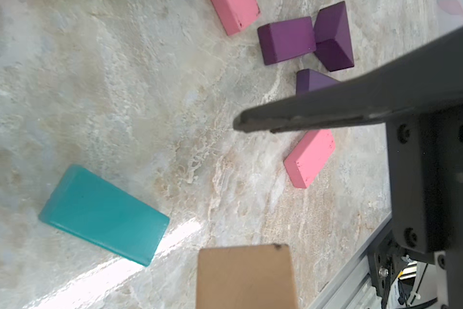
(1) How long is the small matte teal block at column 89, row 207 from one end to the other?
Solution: roughly 6.1 centimetres
